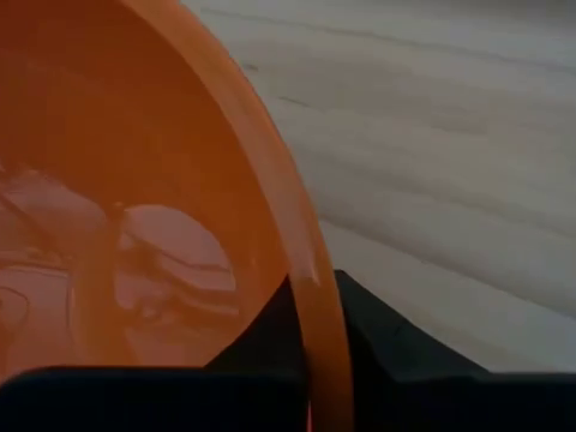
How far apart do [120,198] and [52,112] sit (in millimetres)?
39

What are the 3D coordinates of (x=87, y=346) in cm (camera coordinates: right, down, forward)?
(-7.6, 4.9, 14.4)

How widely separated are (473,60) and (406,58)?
0.03 metres

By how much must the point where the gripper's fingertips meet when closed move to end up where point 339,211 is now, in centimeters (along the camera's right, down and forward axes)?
(1.8, -2.1, 9.4)

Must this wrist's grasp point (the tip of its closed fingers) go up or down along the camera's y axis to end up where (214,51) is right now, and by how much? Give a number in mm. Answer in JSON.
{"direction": "up", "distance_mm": 54}

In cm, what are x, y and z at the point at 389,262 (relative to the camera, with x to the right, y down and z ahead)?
(5.0, 2.3, 19.1)

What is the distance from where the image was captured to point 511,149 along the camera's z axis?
18.0cm

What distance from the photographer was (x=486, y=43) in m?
0.19

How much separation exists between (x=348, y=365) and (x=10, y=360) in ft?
0.47

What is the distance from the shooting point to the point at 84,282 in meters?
0.15

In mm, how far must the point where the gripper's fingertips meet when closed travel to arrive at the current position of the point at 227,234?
40

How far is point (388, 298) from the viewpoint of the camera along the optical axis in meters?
0.19

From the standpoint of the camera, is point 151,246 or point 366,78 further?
point 366,78

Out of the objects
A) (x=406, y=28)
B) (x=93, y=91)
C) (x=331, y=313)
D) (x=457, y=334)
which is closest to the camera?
(x=331, y=313)

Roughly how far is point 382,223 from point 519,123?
0.08m

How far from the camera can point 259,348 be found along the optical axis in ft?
0.20

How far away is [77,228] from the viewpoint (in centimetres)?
14.8

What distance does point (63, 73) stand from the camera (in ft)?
0.43

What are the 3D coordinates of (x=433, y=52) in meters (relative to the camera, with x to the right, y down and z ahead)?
(0.074, -0.084, 0.198)

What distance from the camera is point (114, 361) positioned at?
5.56 inches

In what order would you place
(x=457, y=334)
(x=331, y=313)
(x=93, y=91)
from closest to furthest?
(x=331, y=313)
(x=93, y=91)
(x=457, y=334)

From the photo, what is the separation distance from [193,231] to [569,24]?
192 mm

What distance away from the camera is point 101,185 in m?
0.14

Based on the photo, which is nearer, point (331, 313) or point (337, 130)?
point (331, 313)

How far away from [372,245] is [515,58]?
0.11 m

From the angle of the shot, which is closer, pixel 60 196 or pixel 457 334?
pixel 60 196

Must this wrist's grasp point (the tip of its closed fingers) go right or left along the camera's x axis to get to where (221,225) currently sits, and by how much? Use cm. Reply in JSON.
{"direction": "left", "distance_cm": 3.1}
